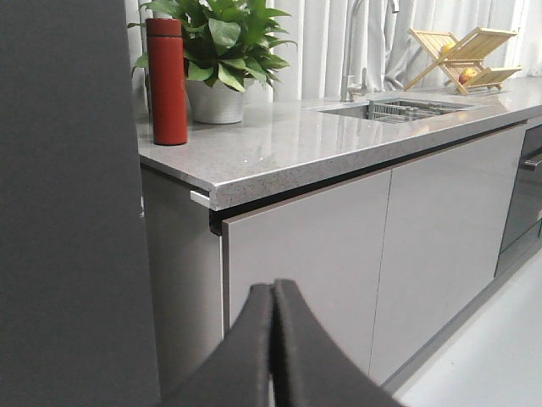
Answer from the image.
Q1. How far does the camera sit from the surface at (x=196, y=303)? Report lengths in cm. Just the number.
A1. 81.0

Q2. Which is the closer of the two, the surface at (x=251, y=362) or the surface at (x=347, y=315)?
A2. surface at (x=251, y=362)

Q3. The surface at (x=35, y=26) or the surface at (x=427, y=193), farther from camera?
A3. surface at (x=427, y=193)

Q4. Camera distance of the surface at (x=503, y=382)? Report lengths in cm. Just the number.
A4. 157.4

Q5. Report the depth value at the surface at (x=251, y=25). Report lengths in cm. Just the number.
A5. 113.1

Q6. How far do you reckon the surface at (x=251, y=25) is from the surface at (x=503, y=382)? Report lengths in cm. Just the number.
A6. 155.0

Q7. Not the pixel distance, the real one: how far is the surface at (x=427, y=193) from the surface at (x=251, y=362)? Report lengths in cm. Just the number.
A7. 121.3

